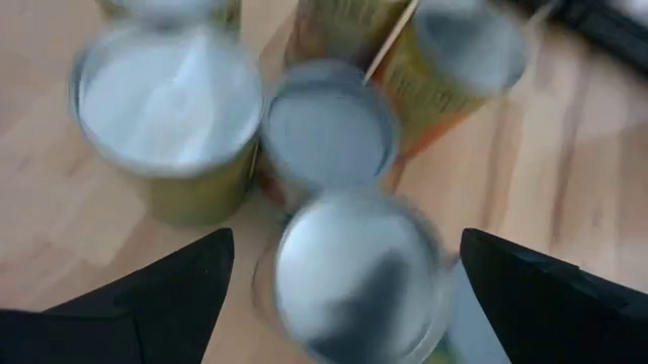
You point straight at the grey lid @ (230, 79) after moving 4.6 cm left and 4.9 cm up.
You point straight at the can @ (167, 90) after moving 6.6 cm left and 4.6 cm up.
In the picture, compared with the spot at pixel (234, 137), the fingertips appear lower.
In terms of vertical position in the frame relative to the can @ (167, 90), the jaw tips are further down.
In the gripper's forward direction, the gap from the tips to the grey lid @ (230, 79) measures 3.7 cm.
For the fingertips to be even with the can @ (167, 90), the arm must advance 2.6 cm.
